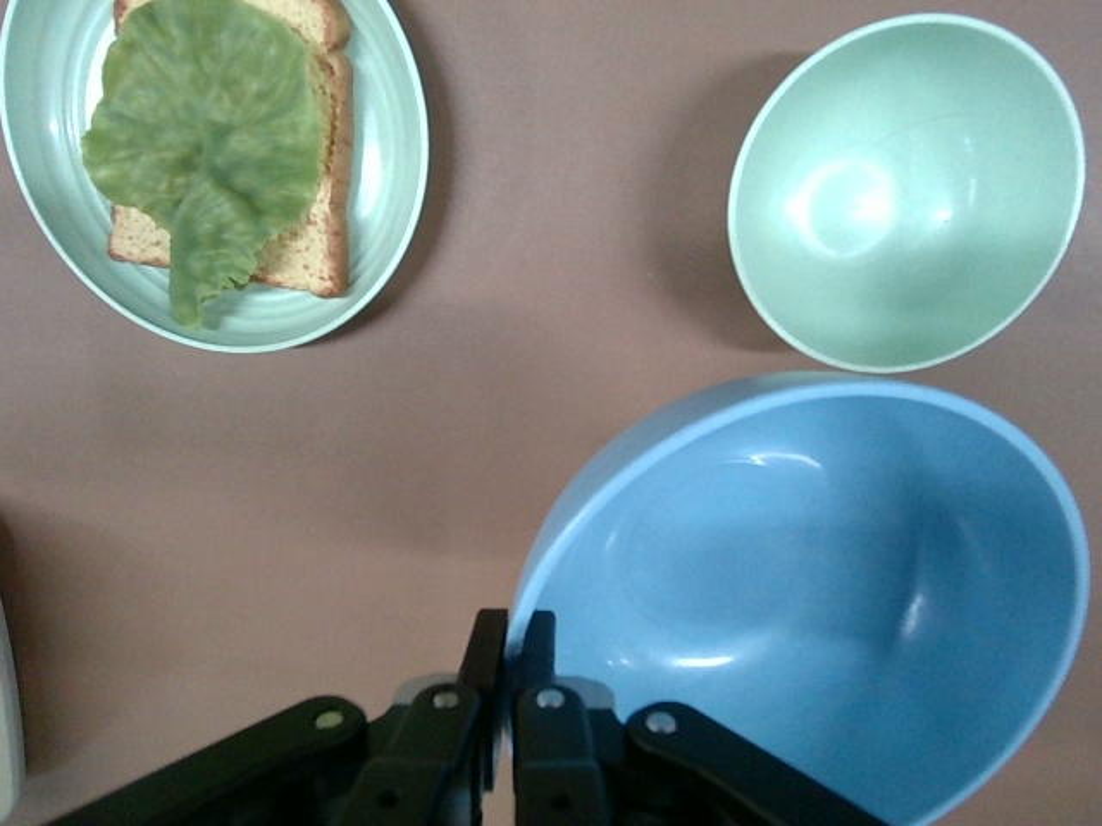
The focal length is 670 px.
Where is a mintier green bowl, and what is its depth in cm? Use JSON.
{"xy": [904, 190], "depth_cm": 30.3}
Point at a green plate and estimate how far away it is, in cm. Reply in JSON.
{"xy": [407, 155], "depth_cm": 30.9}
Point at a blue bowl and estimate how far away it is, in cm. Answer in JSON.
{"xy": [827, 587], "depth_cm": 18.9}
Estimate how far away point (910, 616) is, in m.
0.181
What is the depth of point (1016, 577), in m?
0.154
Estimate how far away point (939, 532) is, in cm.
17.0
